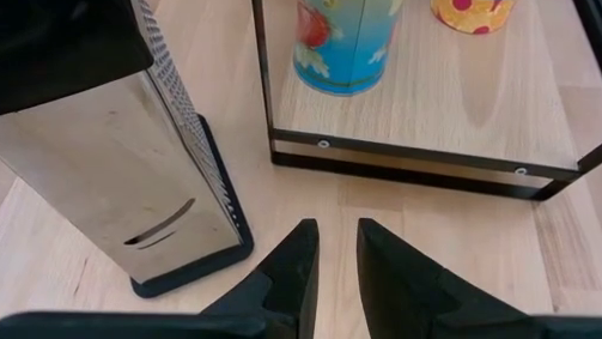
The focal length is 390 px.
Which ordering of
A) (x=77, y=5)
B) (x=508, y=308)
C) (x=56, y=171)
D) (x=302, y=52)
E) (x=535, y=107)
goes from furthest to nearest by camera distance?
(x=535, y=107)
(x=302, y=52)
(x=56, y=171)
(x=77, y=5)
(x=508, y=308)

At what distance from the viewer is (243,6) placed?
1.239 feet

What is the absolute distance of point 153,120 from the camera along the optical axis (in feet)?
0.408

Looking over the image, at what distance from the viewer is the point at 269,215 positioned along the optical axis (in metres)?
0.270

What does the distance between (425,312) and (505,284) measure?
9.00 inches

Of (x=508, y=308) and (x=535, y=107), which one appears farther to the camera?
(x=535, y=107)

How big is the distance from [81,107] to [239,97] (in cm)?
21.8

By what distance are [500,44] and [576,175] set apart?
0.115 meters

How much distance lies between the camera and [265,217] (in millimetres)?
269

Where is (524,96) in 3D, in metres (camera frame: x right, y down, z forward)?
(0.159, -0.052, 0.273)

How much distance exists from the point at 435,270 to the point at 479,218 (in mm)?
225

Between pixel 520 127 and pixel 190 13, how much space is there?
0.991 ft

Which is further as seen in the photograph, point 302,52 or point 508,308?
point 302,52

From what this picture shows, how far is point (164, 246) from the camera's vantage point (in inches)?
7.98

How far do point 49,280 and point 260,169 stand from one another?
154mm

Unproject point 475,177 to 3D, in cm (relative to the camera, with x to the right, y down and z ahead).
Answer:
(12.3, 0.6, 27.2)

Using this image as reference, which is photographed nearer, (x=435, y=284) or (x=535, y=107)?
(x=435, y=284)

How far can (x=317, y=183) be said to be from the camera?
28.3cm

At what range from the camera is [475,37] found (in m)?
0.302

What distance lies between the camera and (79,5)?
0.086 meters

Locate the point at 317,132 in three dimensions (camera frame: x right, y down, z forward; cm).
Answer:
(1.1, -2.4, 25.2)

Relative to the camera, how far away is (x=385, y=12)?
207mm

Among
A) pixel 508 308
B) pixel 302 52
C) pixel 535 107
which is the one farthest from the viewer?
pixel 535 107
